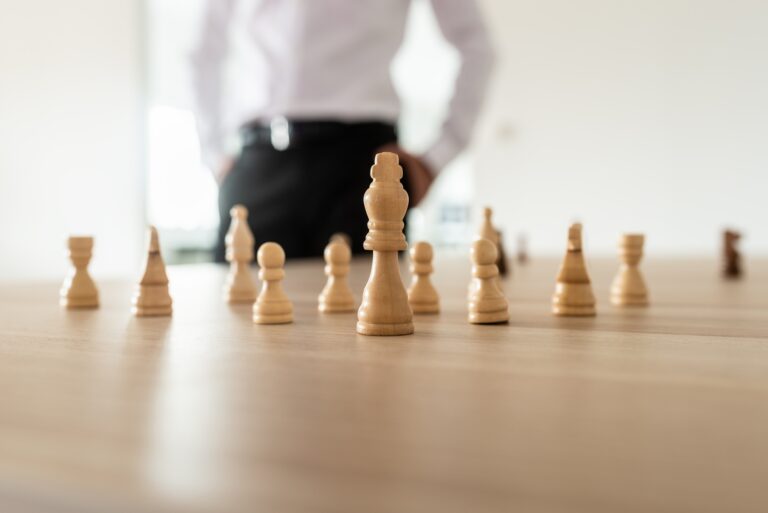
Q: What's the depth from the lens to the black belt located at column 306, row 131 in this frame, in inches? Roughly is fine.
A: 95 inches
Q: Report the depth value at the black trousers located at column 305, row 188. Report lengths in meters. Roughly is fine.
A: 2.41 meters
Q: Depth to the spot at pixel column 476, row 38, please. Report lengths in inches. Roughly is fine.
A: 103 inches
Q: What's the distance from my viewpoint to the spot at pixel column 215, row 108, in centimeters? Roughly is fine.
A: 286 centimeters
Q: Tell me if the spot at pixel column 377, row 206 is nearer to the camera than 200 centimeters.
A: yes
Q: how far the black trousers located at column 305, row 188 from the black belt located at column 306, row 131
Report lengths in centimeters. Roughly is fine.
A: 13 centimeters
